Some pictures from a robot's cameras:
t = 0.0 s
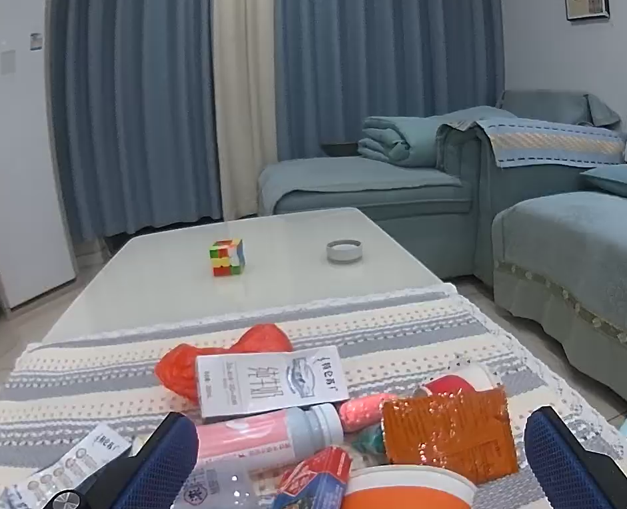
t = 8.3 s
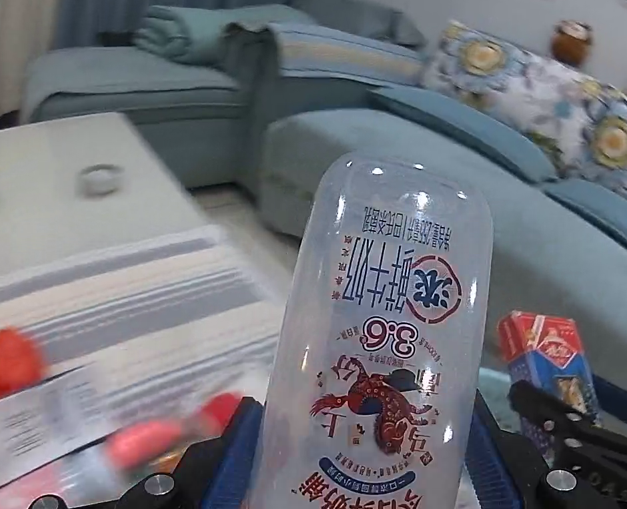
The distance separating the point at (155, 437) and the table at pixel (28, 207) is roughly 0.5 meters.
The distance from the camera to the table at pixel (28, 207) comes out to 0.5 meters.
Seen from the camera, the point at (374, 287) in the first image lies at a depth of 0.7 meters.
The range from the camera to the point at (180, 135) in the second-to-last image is 2.2 meters.
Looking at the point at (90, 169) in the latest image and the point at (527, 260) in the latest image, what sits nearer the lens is the point at (90, 169) in the latest image.
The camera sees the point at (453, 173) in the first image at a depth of 1.5 meters.
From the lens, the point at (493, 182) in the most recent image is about 1.0 meters away.
